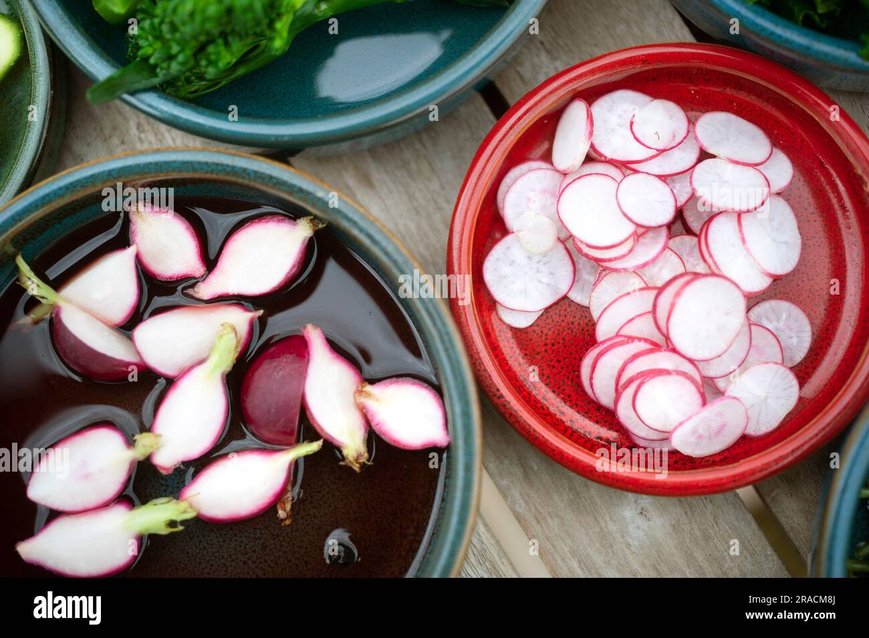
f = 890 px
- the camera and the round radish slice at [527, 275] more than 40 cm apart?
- Nope.
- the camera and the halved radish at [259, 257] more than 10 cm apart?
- Yep.
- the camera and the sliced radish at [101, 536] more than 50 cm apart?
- Nope.
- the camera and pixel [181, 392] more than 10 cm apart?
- Yep.
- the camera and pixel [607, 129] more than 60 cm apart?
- Nope.
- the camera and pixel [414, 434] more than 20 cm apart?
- Yep.
